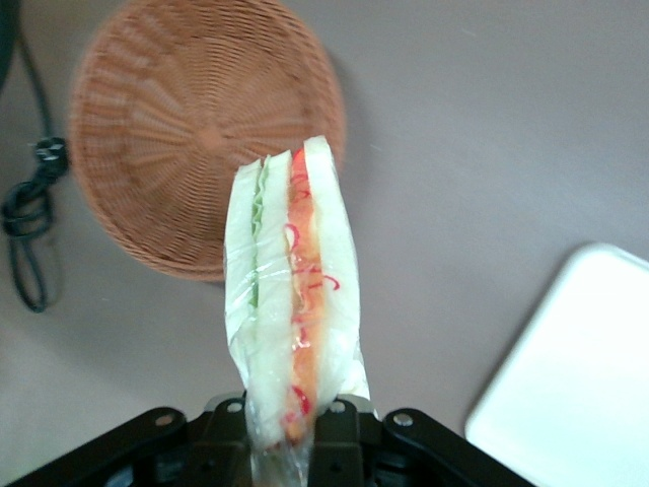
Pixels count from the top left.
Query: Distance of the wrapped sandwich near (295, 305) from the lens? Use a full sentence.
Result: The z-distance from the camera to the wrapped sandwich near (295, 305) is 12.8 centimetres.
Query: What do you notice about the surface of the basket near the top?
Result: A woven, wicker-like texture
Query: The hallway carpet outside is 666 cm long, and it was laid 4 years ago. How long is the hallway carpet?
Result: 666 cm
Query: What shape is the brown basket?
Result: The basket is round.
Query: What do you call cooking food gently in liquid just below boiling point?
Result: Simmering
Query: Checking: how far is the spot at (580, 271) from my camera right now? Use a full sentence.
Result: From the lens, the spot at (580, 271) is about 39.5 centimetres away.
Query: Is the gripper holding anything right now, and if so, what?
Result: It looks to be holding a sandwich wrapped in clear plastic.
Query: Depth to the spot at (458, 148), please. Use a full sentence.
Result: Looking through the camera, the spot at (458, 148) is about 40.1 centimetres away.
